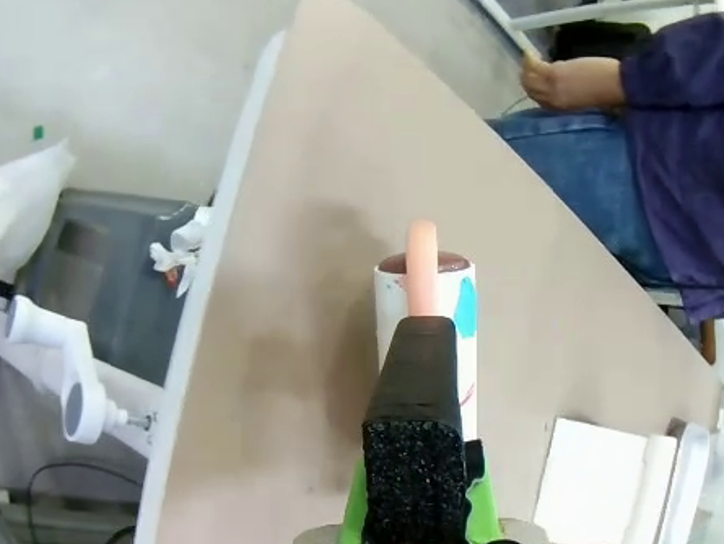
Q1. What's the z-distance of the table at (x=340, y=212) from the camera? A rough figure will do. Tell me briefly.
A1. The camera is separated from the table at (x=340, y=212) by 27cm.

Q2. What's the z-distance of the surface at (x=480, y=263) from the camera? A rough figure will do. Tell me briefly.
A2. The camera is separated from the surface at (x=480, y=263) by 36cm.

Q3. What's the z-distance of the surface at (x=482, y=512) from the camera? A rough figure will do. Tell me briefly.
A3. The camera is separated from the surface at (x=482, y=512) by 12cm.

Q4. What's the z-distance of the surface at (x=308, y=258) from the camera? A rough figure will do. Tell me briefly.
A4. The camera is separated from the surface at (x=308, y=258) by 26cm.

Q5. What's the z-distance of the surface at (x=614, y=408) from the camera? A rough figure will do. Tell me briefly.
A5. The camera is separated from the surface at (x=614, y=408) by 57cm.

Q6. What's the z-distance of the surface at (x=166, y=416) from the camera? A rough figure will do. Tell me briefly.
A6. The camera is separated from the surface at (x=166, y=416) by 22cm.

